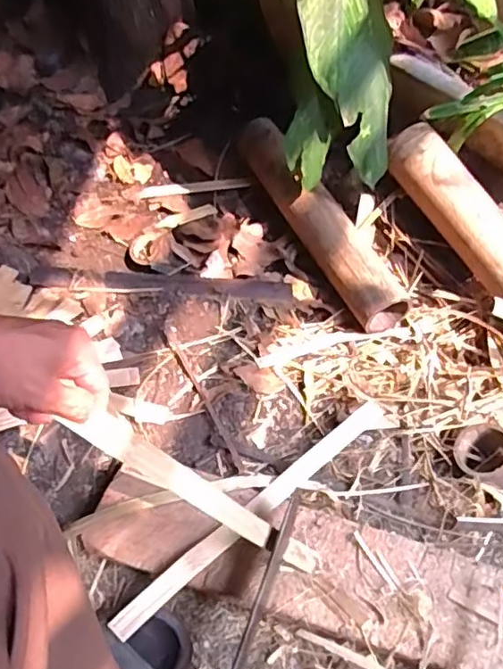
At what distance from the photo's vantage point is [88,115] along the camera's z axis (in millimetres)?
1196

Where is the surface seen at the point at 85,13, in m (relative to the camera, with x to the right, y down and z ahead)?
(-0.328, -0.633, 1.256)

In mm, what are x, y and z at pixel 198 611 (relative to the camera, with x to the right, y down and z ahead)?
(-59, 309, 635)

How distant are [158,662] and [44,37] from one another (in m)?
1.22

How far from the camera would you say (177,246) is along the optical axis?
36.71 inches

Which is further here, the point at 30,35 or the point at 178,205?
the point at 30,35

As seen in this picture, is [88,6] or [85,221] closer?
[85,221]

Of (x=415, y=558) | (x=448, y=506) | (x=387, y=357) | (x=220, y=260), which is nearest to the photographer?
(x=415, y=558)

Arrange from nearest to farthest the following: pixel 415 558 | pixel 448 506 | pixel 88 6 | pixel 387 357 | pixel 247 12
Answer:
1. pixel 415 558
2. pixel 448 506
3. pixel 387 357
4. pixel 247 12
5. pixel 88 6

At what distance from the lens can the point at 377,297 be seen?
2.626 ft

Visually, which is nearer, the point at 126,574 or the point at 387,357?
the point at 126,574

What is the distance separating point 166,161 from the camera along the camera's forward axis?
3.569 feet

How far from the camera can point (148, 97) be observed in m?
1.18

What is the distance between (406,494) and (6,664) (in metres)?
0.56

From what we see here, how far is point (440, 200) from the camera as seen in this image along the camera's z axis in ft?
2.73

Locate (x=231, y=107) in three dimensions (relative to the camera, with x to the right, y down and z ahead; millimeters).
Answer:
(-35, -423, 1161)

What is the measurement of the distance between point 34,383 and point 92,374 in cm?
5.0

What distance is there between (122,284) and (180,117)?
1.448ft

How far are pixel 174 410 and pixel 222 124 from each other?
2.111 ft

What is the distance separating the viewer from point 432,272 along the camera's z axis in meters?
0.88

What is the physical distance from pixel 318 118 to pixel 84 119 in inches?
20.97

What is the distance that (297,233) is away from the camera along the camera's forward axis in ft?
3.02

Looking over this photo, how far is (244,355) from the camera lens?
0.82 metres
